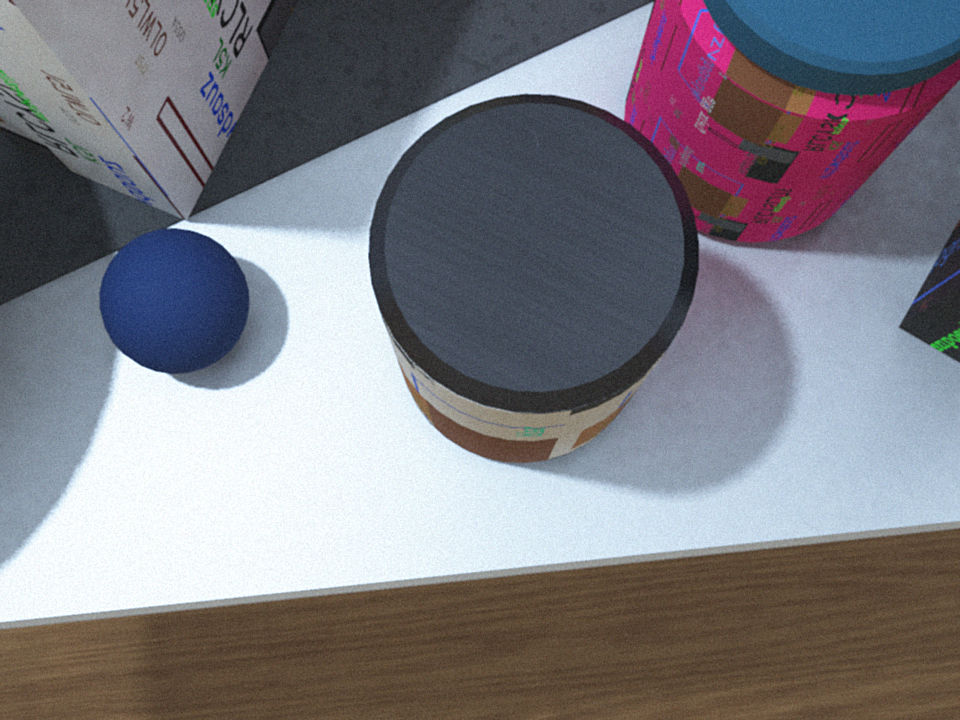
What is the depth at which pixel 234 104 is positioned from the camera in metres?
0.376

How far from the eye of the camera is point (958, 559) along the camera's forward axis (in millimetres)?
1073

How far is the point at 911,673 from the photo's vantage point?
105.4cm

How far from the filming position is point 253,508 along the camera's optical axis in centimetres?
36.3

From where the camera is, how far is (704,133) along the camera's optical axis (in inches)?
12.27

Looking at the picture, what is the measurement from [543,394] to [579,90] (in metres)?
0.162

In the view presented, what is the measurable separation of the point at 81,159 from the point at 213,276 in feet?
0.195

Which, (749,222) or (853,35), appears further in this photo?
(749,222)

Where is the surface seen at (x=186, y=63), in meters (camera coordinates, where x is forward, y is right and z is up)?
(0.329, -0.080, 0.081)

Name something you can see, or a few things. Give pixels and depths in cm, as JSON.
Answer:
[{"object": "ball", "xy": [174, 301], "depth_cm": 33.2}]

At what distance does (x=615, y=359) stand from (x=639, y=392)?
11.2 cm

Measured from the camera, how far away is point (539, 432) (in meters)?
0.292

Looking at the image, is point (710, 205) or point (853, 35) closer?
point (853, 35)

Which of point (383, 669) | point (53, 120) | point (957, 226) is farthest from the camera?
point (383, 669)

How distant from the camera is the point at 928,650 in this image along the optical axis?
1.058 m

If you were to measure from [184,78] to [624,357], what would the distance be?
0.508ft

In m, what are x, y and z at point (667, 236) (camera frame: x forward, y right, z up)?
(0.264, 0.041, 0.027)

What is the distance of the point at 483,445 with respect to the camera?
0.331 metres
